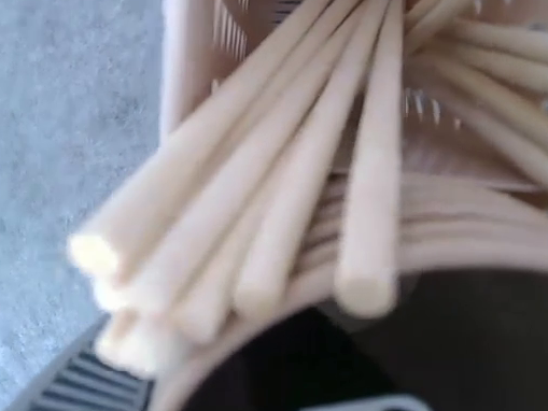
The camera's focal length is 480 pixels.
> What distance is the spot at pixel (40, 147) from the camera at? Answer in a sentence.
The z-distance from the camera to the spot at pixel (40, 147) is 266 mm.
> distance camera the spot at pixel (149, 115)
Answer in a sentence.
By my estimate, the spot at pixel (149, 115) is 255 mm from the camera.
> the spot at pixel (62, 188) further than 350 mm from cam
Return a boolean.
False
> Please tell me the depth of the spot at pixel (128, 34) as seen from the camera. Answer in a sentence.
The spot at pixel (128, 34) is at a depth of 246 mm.
